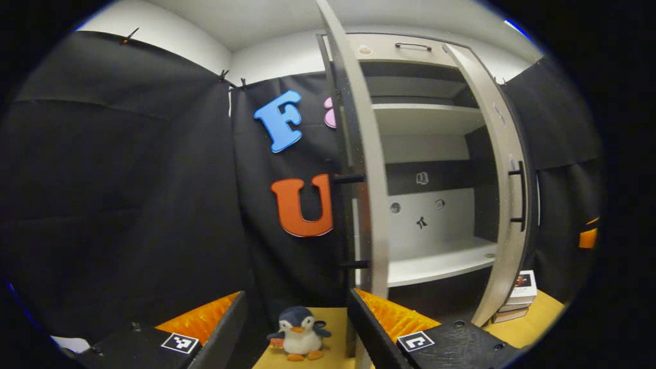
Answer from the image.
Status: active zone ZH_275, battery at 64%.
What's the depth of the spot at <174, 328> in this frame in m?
0.059
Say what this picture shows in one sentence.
A gripper's two fingers reach toward a penguin plush beside an open white cabinet, with large colourful letters on a black curtain behind.
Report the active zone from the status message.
ZH_275
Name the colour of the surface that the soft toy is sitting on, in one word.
Yellow
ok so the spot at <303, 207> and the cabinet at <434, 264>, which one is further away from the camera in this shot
spot at <303, 207>
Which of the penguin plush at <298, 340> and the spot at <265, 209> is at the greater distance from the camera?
spot at <265, 209>
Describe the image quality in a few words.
Wide fisheye distortion, dark corners
